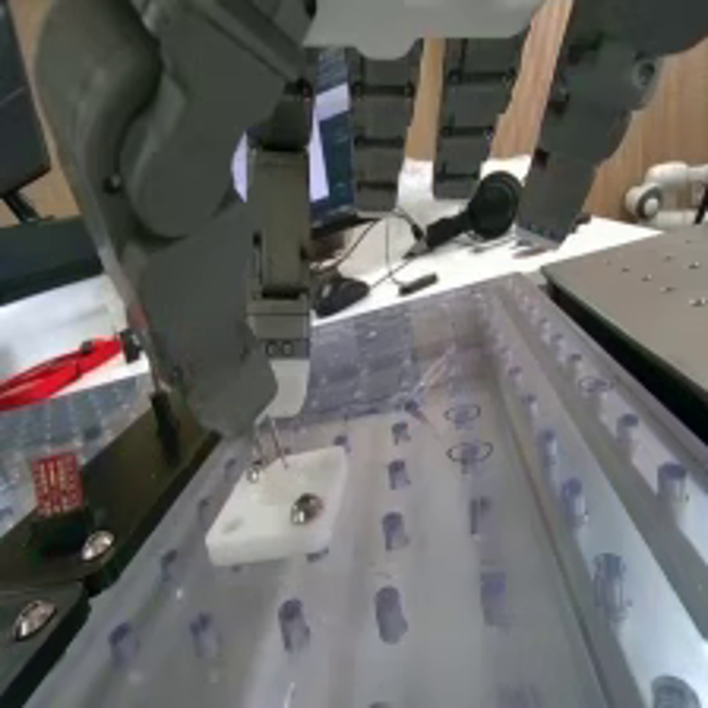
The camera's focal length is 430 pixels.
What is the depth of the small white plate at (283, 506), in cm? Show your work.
Actual size ≈ 4.1 cm
Endpoints: (217, 520), (341, 495)
Size in pixels = √((341 − 217)² + (520 − 495)²) = 126 px
Distance from the camera = focal length × actual size ÷ size in pixels = 430 × 4.1 ÷ 126 = 14.0 cm
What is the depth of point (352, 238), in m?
1.119
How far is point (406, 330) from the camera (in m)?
0.296
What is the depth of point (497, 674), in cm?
8.6
